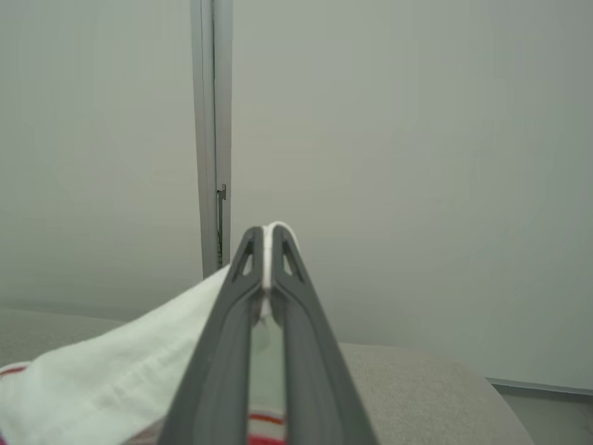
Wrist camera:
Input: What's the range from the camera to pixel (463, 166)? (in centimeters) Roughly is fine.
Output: 58
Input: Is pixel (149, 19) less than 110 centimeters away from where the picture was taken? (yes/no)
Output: Yes.
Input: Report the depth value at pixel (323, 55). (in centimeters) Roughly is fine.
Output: 51
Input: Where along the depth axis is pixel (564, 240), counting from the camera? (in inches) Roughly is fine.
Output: 25
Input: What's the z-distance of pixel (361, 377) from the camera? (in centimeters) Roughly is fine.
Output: 41
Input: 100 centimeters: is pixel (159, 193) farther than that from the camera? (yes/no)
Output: No.
